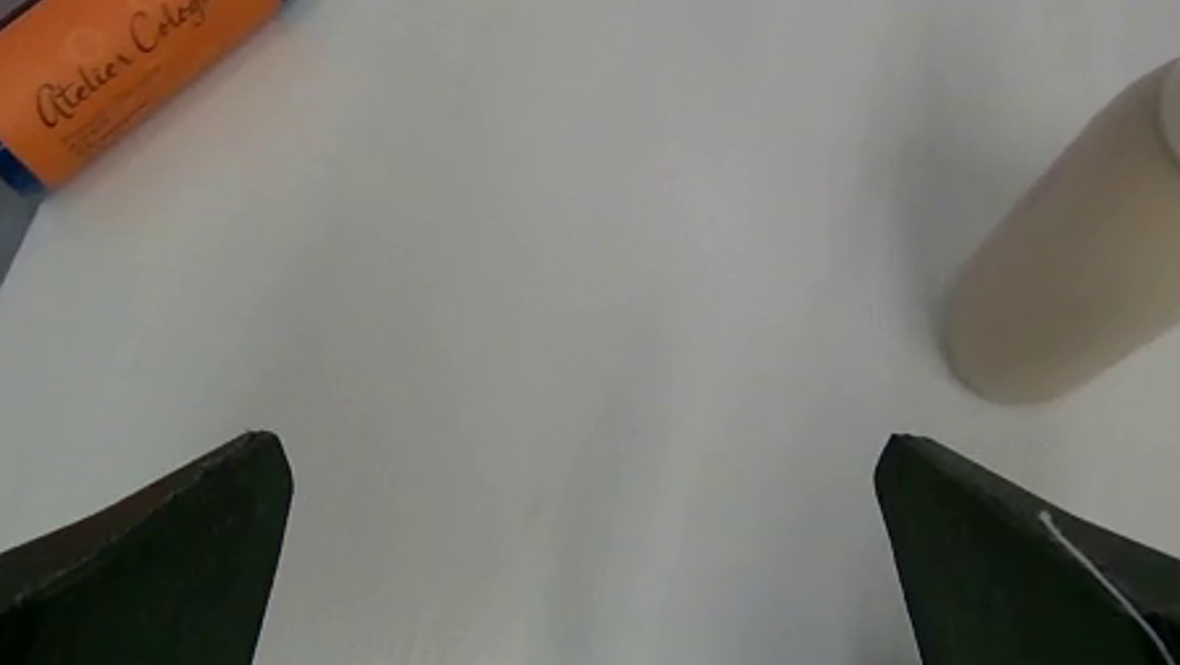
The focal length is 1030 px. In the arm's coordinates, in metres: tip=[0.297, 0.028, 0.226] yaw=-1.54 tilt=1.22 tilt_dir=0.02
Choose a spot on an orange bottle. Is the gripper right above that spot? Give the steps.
Orange bottle: at (114, 38)
Spot straight below the gripper: (585, 613)
Gap right in the image ≈ -0.174 m
Gap up in the image ≈ 0.195 m
Image right, in the arm's axes = (cos(yaw), sin(yaw)) = (cos(-1.54), sin(-1.54)) = (0.031, -1.000)
Image up, in the arm's axes = (-sin(yaw), cos(yaw)) = (1.000, 0.031)
Move = gap right × image right + gap up × image up = -0.174 × (0.031, -1.000) + 0.195 × (1.000, 0.031) = (0.190, 0.180) m
Goal = tip + move = (0.297, 0.028) + (0.190, 0.180) = (0.487, 0.208) m
Length of the move = √(0.190² + 0.180²) = 0.262 m
Lined up (within 0.02 m)? 0.262 ≥ 0.02, so no
